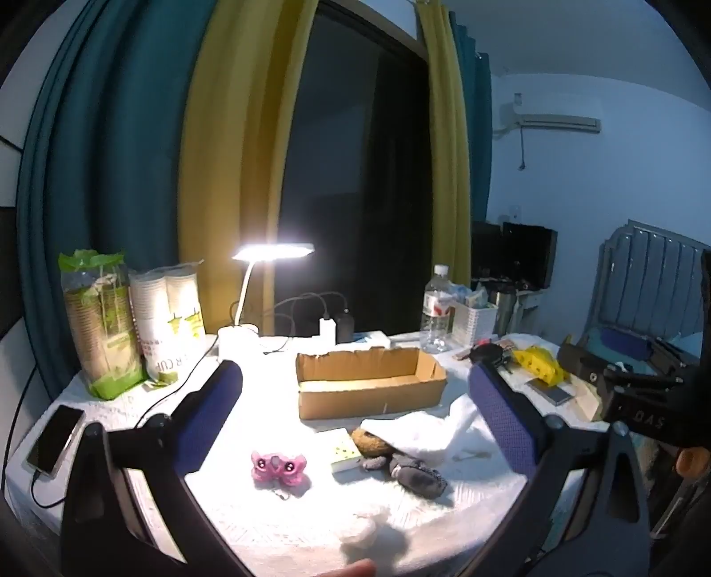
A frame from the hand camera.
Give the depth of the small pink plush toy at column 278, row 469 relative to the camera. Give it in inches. The depth is 10.8 inches.
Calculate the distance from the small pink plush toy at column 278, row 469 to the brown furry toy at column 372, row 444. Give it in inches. ~5.1 inches
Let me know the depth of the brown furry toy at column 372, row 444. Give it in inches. The camera is 12.7 inches from the brown furry toy at column 372, row 444.
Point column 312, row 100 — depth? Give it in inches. Point column 312, row 100 sits about 34.0 inches away.
